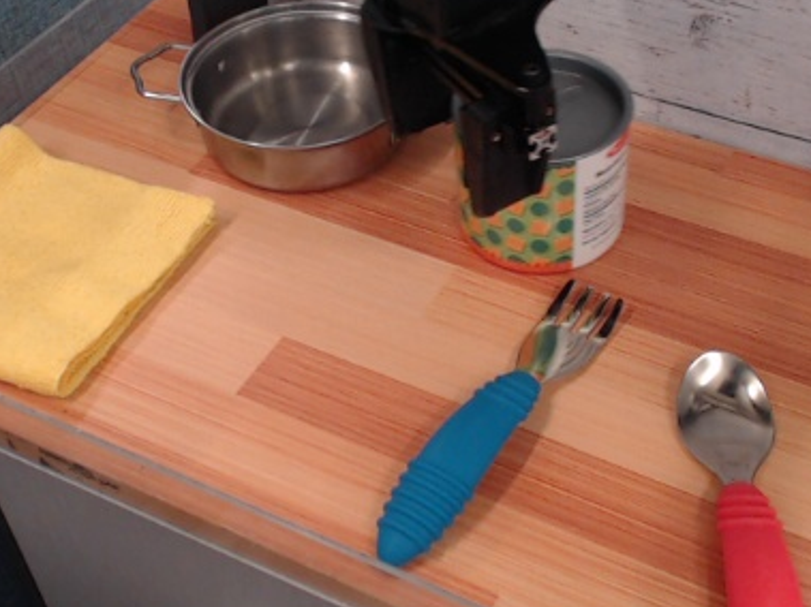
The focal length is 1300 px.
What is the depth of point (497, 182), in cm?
42.1
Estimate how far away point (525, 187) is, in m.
0.442
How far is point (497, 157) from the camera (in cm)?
41.1
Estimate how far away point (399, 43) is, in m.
0.449
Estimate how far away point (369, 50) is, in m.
0.455
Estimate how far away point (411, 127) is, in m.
0.476
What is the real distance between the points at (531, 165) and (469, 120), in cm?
3.8
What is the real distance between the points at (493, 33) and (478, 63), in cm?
1.4
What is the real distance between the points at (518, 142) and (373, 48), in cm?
7.6
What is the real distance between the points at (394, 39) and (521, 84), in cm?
7.6
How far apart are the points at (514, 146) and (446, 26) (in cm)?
4.3
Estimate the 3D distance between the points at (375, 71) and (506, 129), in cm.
7.5
